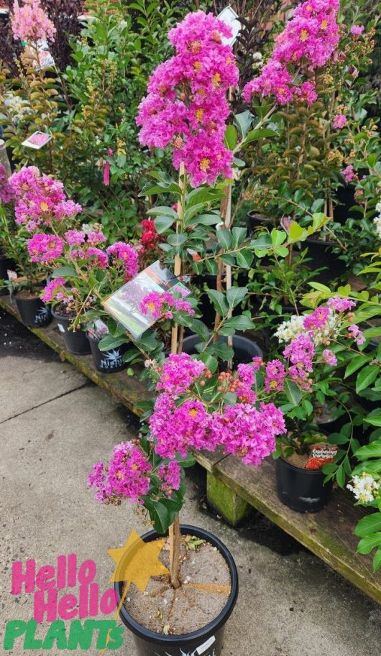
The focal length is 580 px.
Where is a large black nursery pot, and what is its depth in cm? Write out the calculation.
Location: (239, 347)
Endpoints: (182, 343), (262, 350)
Size in the image = √((262 - 182)² + (350 - 343)²) = 80 px
True size ≈ 22.2 cm
Distance from the camera = focal length × true size / size in the image = 580 × 22.2 / 80 = 160.9 cm
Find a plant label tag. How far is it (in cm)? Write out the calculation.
Location: (231, 24)
Endpoints: (228, 6), (232, 44)
Size in the image = √((232 - 228)² + (44 - 6)²) = 38 px
True size ≈ 7.9 cm
Distance from the camera = focal length × true size / size in the image = 580 × 7.9 / 38 = 120.6 cm
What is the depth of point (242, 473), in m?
1.43
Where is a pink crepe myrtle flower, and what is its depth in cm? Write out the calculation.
Location: (193, 98)
Endpoints: (191, 183), (198, 11)
Size in the image = √((198 - 191)² + (183 - 11)²) = 172 px
True size ≈ 25.7 cm
Distance from the camera = focal length × true size / size in the image = 580 × 25.7 / 172 = 86.7 cm
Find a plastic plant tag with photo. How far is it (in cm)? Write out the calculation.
Location: (136, 295)
Endpoints: (116, 320), (170, 271)
Size in the image = √((170 - 116)² + (320 - 271)²) = 73 px
True size ≈ 12.2 cm
Distance from the camera = focal length × true size / size in the image = 580 × 12.2 / 73 = 96.9 cm
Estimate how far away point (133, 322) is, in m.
0.95
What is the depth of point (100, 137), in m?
1.91
